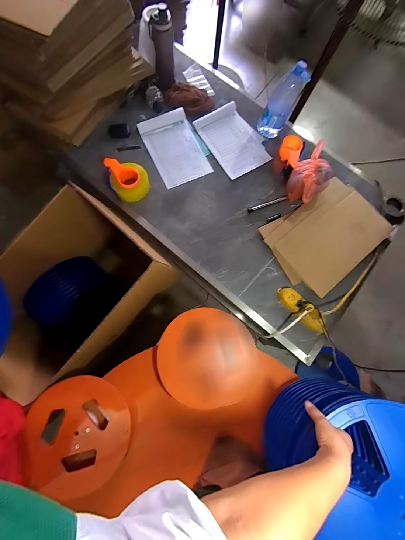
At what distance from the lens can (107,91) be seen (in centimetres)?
85.2

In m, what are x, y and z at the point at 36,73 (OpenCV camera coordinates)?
(-0.479, -0.567, 0.640)

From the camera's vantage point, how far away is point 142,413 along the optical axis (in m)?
0.634

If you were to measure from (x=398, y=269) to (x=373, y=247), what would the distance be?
780 millimetres

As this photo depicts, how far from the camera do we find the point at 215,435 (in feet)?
2.049

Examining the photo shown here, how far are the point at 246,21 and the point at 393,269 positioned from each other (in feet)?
7.363

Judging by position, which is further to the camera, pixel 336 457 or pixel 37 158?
pixel 37 158

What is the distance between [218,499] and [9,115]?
1298 mm

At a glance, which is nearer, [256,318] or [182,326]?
[182,326]

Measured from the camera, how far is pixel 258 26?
181.9 cm

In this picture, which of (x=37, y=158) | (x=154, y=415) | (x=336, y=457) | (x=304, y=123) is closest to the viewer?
(x=336, y=457)

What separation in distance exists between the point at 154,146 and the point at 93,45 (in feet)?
1.096

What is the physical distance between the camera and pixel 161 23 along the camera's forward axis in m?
0.777

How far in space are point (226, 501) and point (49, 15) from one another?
1.109 metres

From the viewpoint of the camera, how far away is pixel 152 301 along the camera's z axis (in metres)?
1.158

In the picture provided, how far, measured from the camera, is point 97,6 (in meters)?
0.682

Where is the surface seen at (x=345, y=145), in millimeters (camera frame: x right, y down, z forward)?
(1125, -979, 1745)

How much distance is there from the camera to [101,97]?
0.849 metres

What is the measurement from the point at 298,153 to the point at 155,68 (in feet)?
2.246

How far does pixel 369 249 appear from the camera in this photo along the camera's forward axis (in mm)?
824

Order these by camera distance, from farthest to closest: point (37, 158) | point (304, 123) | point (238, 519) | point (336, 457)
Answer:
point (304, 123), point (37, 158), point (336, 457), point (238, 519)

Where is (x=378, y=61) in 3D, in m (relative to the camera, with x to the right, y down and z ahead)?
(1.056, -1.255, 1.333)
